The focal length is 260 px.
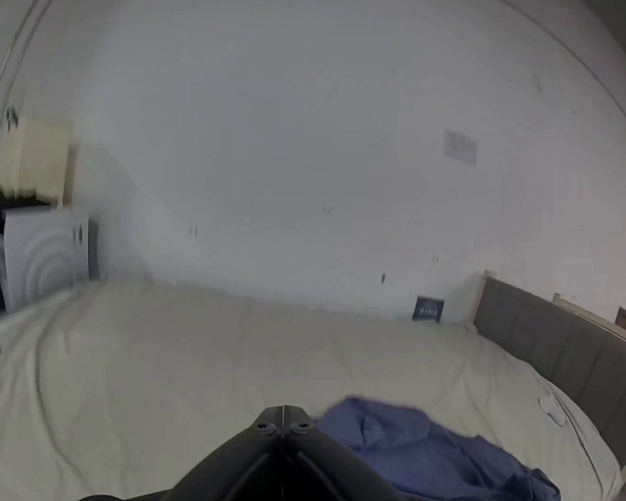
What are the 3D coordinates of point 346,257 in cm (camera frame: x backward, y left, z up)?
(-130.8, -16.3, -3.1)

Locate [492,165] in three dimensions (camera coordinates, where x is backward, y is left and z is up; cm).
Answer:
(-130.3, -104.8, 52.7)

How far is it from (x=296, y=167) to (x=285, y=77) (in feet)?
1.644

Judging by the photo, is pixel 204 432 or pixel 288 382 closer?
pixel 204 432

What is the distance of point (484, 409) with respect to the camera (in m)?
0.549

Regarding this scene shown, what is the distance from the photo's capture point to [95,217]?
1.188 m

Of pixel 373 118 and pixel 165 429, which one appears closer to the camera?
pixel 165 429

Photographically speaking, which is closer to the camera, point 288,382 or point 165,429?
point 165,429

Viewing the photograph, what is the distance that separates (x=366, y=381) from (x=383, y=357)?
178 millimetres

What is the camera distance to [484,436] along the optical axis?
1.454 ft

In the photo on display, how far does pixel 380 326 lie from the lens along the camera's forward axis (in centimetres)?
109.7

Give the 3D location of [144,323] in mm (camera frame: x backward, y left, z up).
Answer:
(-658, 502, -205)

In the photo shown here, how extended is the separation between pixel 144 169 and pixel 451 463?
167.2cm

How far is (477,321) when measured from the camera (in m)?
1.246

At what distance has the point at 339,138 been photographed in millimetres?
1244

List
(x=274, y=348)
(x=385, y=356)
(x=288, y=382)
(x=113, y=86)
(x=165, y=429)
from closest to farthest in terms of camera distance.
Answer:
(x=165, y=429) → (x=288, y=382) → (x=274, y=348) → (x=385, y=356) → (x=113, y=86)

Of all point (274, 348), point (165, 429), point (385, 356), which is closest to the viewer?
point (165, 429)

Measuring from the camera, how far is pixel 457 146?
128.0 cm

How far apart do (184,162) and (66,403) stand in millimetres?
1194

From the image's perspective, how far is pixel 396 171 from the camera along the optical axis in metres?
1.278

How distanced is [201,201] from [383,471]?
4.222ft

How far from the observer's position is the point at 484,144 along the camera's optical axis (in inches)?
50.59

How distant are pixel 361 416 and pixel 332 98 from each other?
4.390 feet
